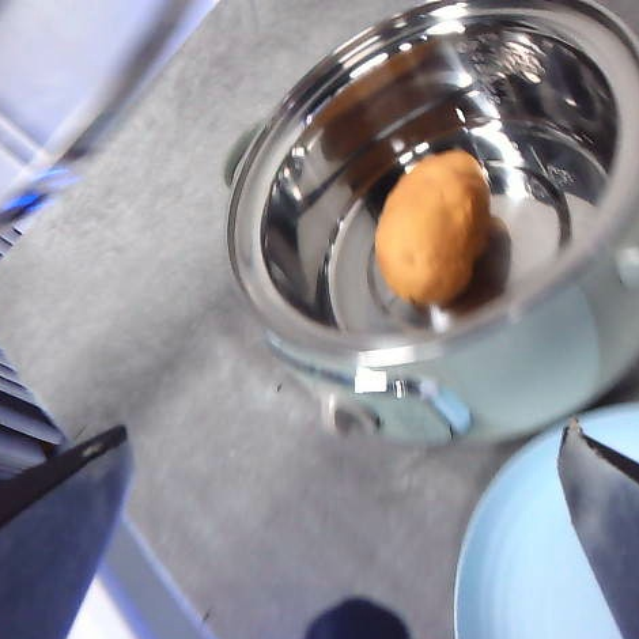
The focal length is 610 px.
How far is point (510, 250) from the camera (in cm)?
41.0
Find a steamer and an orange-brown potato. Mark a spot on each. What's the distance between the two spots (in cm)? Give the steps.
Steamer: at (541, 367), depth: about 29.2 cm
Orange-brown potato: at (431, 225), depth: about 34.4 cm
Gap in the image plane: about 8.9 cm
Depth gap = 34.4 - 29.2 = 5.2 cm
Straight-line distance = sqrt(gap in the image plane^2 + depth gap^2) = sqrt(8.9^2 + 5.2^2) = 10.3 cm
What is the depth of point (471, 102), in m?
0.398
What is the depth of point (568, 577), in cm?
32.1
